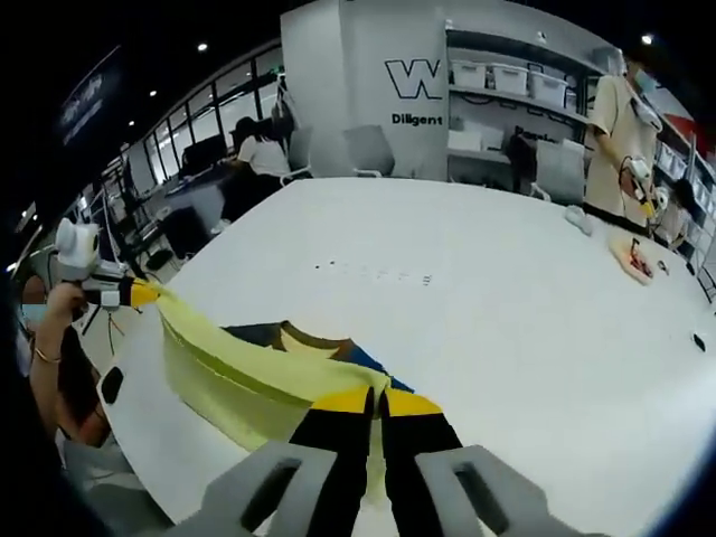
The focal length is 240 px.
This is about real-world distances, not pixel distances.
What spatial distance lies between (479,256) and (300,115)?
93.58 inches

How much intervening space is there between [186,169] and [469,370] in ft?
9.729

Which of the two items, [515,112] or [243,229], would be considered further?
[515,112]

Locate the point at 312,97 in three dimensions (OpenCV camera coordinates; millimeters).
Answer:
(-583, -1818, 1777)

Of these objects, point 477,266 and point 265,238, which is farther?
point 265,238

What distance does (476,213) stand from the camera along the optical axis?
25.15 inches

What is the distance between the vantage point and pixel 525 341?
12.24 inches

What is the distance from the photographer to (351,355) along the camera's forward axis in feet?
1.071

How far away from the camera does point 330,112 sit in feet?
6.135

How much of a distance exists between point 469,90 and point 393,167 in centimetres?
98.4

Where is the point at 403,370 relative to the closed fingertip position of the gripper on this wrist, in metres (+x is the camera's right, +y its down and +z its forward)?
(0.033, 0.069, 0.178)

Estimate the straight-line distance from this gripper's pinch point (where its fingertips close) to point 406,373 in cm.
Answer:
19.3

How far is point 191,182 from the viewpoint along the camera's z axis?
5.900ft

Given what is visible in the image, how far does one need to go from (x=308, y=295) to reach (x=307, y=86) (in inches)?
94.34

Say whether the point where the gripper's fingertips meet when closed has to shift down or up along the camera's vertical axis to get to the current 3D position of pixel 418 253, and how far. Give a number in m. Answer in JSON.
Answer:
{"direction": "up", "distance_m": 0.114}

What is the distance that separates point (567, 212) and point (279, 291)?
0.958 meters

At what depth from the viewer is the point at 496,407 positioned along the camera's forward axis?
0.245m

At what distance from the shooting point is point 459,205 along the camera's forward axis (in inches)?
26.79

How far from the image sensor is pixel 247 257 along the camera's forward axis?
55.3cm

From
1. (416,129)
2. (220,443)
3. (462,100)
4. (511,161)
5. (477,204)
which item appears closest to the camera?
(220,443)

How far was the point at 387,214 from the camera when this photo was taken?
65.5 centimetres

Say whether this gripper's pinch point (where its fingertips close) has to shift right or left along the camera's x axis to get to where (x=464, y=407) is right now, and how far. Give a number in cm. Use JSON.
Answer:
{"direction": "right", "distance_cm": 10.9}

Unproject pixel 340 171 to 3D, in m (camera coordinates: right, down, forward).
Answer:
(-0.250, -0.891, 1.778)

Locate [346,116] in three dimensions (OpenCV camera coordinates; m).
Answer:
(-0.242, -1.587, 1.882)

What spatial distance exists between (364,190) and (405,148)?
178.1cm

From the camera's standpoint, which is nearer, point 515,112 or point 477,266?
point 477,266

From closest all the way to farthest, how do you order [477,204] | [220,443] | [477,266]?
[220,443] → [477,266] → [477,204]
